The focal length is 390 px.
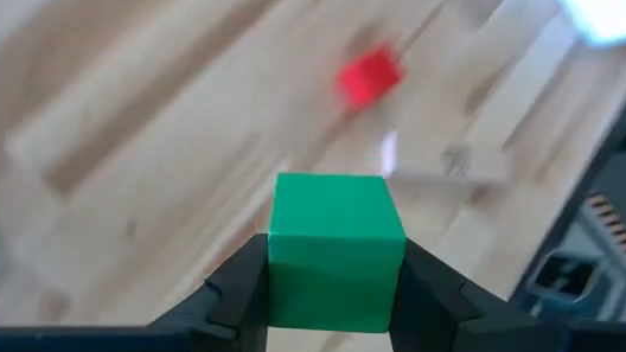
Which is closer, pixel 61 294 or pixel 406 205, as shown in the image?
pixel 61 294

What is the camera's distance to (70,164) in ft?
0.70

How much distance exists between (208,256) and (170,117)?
92 mm

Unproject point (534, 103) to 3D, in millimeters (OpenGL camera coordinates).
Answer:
(210, 69, -379)

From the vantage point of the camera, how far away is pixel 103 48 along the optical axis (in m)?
0.23

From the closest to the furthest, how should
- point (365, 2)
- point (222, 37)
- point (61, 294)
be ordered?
point (61, 294)
point (222, 37)
point (365, 2)

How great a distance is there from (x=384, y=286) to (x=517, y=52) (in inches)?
14.32

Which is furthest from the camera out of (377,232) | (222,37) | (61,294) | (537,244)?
(537,244)

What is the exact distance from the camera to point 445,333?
0.07 metres

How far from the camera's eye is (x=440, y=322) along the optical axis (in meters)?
0.07

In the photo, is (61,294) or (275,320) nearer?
(275,320)

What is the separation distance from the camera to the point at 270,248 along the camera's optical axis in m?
0.09

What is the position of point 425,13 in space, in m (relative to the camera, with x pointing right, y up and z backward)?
(0.093, 0.136, -0.331)

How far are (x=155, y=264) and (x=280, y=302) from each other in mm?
169

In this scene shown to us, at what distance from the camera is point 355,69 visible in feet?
0.88

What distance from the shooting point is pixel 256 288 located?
2.94 inches

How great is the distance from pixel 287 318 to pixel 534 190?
0.35 meters

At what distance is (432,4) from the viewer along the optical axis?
1.100 ft

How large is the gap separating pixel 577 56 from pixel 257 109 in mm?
350

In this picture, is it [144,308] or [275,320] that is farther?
[144,308]

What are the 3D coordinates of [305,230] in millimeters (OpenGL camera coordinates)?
(-2, -12, -85)

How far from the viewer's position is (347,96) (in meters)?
0.29

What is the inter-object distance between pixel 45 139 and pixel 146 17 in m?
0.10
